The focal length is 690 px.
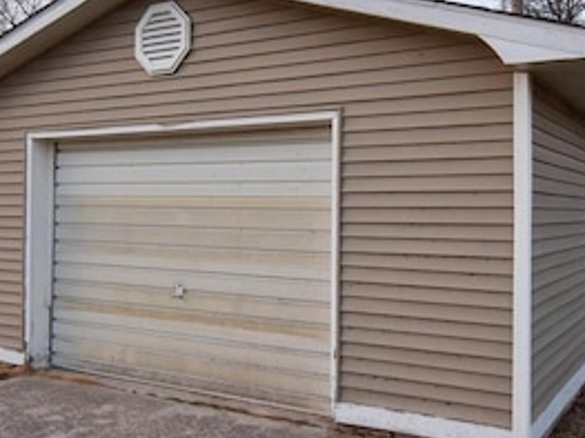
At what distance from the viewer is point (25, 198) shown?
20.5 feet

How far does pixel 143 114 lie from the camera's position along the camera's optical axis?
5636 millimetres

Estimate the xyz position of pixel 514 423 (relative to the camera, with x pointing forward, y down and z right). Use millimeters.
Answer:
(4162, 1215, 1323)

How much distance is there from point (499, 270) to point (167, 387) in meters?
2.88

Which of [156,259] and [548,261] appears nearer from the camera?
[548,261]

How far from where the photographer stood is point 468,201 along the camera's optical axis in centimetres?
434

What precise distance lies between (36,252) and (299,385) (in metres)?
2.82

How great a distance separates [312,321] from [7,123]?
3.56 meters

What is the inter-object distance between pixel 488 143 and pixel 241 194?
1957 mm

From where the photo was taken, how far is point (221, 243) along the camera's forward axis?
17.8 feet

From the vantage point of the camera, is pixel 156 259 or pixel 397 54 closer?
pixel 397 54

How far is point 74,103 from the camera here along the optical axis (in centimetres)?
600

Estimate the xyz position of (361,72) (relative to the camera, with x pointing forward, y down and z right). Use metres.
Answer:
(4.67, -1.00, 0.47)

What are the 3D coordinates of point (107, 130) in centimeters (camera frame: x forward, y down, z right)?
(580, -76, -157)

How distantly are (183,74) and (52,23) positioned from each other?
1245mm

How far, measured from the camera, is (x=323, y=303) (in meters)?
4.94

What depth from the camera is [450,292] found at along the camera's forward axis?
4.38 m

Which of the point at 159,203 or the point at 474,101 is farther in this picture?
the point at 159,203

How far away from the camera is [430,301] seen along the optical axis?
14.6ft

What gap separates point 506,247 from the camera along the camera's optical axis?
13.9 feet

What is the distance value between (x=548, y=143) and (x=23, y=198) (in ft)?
14.8
